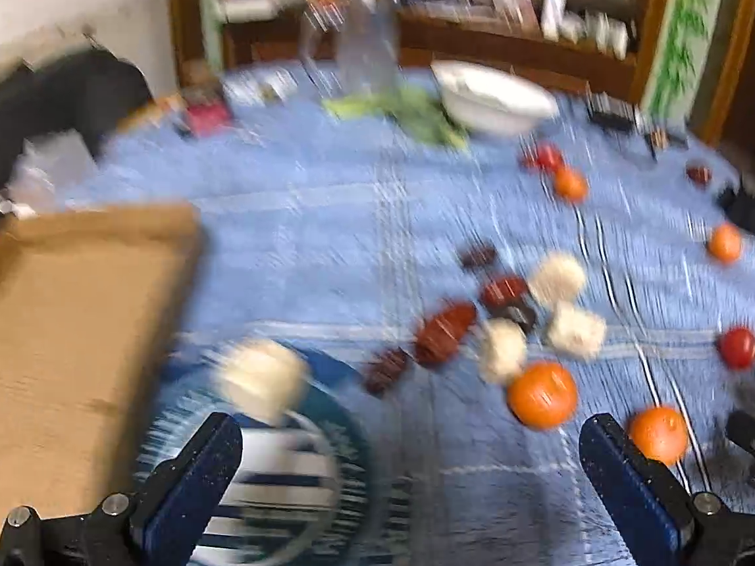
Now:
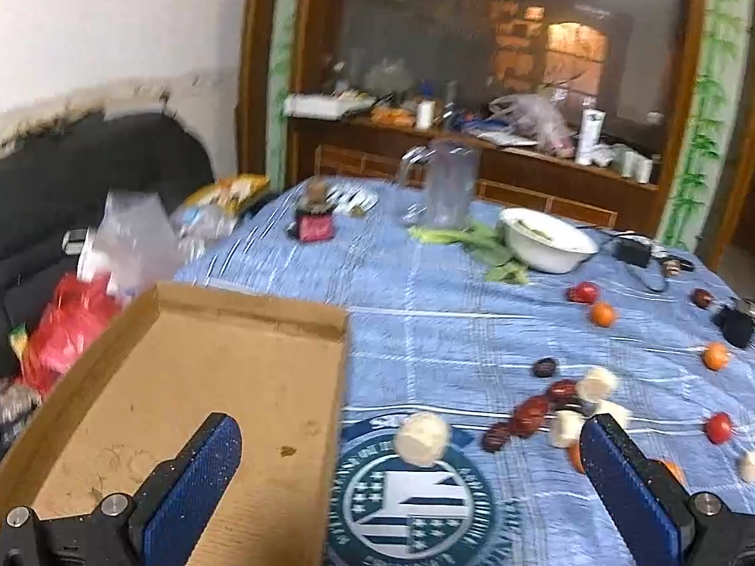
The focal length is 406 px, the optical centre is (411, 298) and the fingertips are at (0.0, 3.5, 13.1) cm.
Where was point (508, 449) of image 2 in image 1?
[405, 390]
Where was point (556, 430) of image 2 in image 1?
[486, 357]
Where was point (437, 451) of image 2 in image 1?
[290, 395]
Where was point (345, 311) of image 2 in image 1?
[191, 205]
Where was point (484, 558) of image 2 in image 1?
out of view
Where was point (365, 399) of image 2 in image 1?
[207, 322]
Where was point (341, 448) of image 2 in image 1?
[155, 396]
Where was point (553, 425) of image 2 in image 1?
[482, 349]
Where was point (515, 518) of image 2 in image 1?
[403, 511]
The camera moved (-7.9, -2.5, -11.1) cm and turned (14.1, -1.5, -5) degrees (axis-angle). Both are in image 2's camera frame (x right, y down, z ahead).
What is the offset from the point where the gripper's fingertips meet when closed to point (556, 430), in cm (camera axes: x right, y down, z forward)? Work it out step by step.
In image 1: (486, 357)
Lens distortion: too large to triangulate
Estimated depth ≈ 29.9 cm
Right of the camera ≈ 11.7 cm
Down from the camera ≈ 10.7 cm
From the fingertips = (right, down, depth) − fingertips = (11.7, 10.7, 29.9) − (0.0, 3.5, 13.1) = (11.7, 7.2, 16.8) cm
If I closed now, would that point be between the fingertips? no
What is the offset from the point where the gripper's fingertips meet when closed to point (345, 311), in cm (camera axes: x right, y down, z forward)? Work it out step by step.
In image 1: (191, 205)
Lens distortion: too large to triangulate
Estimated depth ≈ 36.2 cm
Right of the camera = (x − centre x) × depth ÷ focal length = (345 − 411) × 36.2 ÷ 406 = -5.9 cm
Down from the camera = (y − centre y) × depth ÷ focal length = (311 − 298) × 36.2 ÷ 406 = 1.2 cm
From the fingertips = (right, down, depth) − fingertips = (-5.9, 1.2, 36.2) − (0.0, 3.5, 13.1) = (-5.9, -2.3, 23.1) cm
If I closed now, would that point be between the fingertips? no
